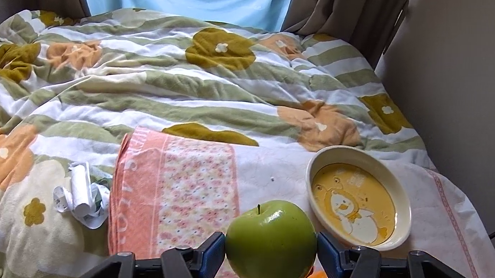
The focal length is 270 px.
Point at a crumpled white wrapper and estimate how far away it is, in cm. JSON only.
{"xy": [82, 195], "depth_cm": 44.6}
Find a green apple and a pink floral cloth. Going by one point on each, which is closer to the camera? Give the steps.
Green apple: pixel (271, 245), depth ≈ 12.9 cm
Pink floral cloth: pixel (190, 186), depth ≈ 36.4 cm
Compare the depths: 12.9 < 36.4
Closer to the camera: green apple
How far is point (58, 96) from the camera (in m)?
0.616
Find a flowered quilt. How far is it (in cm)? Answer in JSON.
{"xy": [168, 82], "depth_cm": 74.3}
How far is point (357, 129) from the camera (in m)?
0.858
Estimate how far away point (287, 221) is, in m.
0.135
